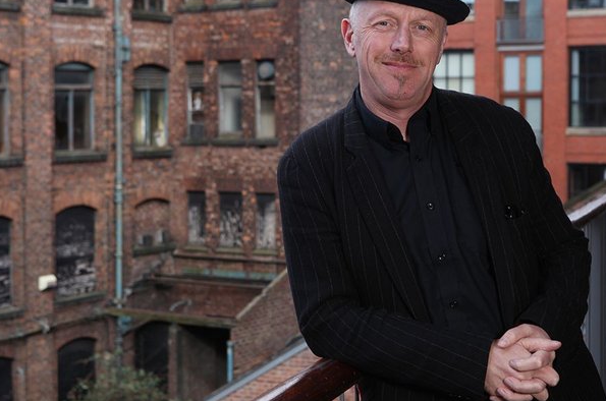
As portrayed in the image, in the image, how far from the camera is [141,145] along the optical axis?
27.6 metres

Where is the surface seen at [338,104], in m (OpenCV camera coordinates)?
(0.86, -2.33, 27.39)

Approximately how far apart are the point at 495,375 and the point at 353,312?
0.35 meters

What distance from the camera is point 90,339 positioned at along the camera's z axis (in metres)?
26.3

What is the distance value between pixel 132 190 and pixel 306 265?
24.9 metres

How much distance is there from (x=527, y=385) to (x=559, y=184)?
3259 cm

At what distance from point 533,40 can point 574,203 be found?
1345 cm

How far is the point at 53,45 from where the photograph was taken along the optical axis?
81.5 feet

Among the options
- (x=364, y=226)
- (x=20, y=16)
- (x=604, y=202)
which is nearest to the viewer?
(x=364, y=226)

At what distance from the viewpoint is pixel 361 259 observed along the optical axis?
2629mm

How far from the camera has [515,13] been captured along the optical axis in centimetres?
3508

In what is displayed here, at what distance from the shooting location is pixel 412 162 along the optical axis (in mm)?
2740

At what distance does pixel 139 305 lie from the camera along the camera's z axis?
89.3 feet

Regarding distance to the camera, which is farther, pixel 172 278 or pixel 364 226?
pixel 172 278

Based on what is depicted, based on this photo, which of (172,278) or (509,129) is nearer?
(509,129)

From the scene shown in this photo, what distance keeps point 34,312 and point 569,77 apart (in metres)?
17.7

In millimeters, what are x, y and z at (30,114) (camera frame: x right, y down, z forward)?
(-5920, -1867, 24530)

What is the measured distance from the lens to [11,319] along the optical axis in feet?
79.9

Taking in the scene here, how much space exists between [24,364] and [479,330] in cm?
2313

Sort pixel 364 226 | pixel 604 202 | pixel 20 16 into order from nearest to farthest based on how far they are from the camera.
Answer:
pixel 364 226, pixel 604 202, pixel 20 16

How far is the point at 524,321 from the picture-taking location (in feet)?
8.87

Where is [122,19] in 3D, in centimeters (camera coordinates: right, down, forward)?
(-419, -420, 2625)

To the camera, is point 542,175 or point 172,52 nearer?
point 542,175
